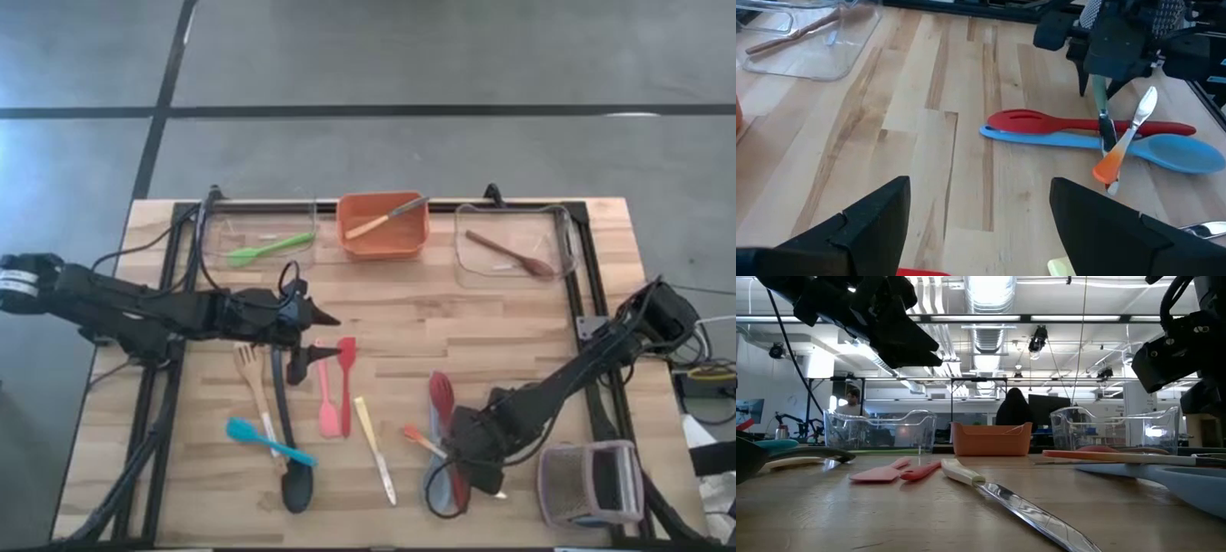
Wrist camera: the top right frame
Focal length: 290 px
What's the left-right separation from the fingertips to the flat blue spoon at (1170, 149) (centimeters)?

24.1 cm right

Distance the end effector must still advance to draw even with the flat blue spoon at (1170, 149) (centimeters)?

roughly 22.0 cm

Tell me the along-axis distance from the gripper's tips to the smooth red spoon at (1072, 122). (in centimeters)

roughly 24.3 cm

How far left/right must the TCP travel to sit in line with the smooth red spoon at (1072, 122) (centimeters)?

13.0 cm right

